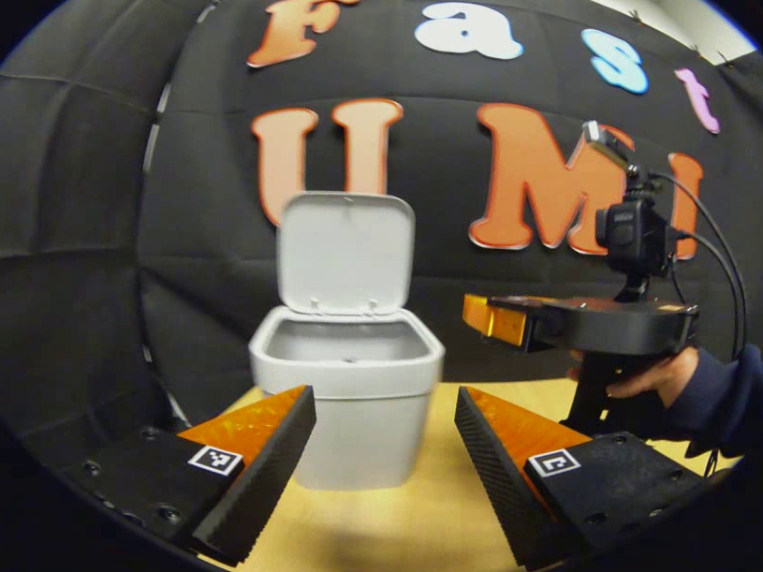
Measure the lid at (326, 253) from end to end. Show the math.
Actual size ≈ 21.9 cm
Edges: (278, 253), (412, 253)
Apparent size = 412 - 278 = 134 px
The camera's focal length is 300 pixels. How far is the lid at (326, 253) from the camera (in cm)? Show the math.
Distance from the camera = focal length × actual size / apparent size = 300 × 21.9 / 134 = 49.0 cm
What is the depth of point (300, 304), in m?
0.48
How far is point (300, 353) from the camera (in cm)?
48.7
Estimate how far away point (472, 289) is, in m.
0.60
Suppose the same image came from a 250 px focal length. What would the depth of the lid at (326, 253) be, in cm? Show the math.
Distance from the camera = focal length × actual size / apparent size = 250 × 21.9 / 134 = 40.9 cm
